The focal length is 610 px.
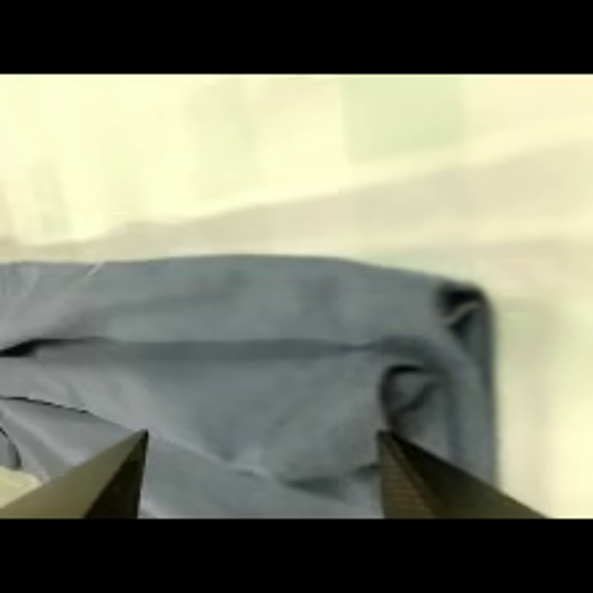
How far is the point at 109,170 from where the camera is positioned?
28.8 cm

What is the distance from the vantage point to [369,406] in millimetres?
212

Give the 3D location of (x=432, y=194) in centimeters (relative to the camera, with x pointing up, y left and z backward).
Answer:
(3.8, -4.9, -17.0)

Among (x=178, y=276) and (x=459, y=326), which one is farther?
(x=178, y=276)

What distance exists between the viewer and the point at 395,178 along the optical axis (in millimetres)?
177

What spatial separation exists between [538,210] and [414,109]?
0.141 feet

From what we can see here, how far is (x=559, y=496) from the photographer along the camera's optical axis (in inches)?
6.79

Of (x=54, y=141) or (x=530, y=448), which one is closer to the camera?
(x=530, y=448)

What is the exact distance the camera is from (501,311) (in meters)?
0.167

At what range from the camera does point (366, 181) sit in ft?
0.606

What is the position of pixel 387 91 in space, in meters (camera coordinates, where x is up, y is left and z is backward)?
(0.066, -0.036, -0.169)

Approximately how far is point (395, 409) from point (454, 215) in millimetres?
70

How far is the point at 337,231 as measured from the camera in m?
0.200

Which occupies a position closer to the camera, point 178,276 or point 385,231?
point 385,231

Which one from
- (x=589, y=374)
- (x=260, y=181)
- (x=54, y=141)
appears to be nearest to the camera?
(x=589, y=374)

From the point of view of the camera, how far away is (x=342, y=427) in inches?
8.80

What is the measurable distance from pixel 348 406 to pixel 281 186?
3.21 inches

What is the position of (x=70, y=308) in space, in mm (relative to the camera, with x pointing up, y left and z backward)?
(12, 105, -339)

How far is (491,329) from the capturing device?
17.1 cm

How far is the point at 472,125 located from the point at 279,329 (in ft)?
0.341

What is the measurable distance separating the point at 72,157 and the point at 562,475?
262 mm

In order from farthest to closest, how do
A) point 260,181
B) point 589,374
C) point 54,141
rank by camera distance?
1. point 54,141
2. point 260,181
3. point 589,374

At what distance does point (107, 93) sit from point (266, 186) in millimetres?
103
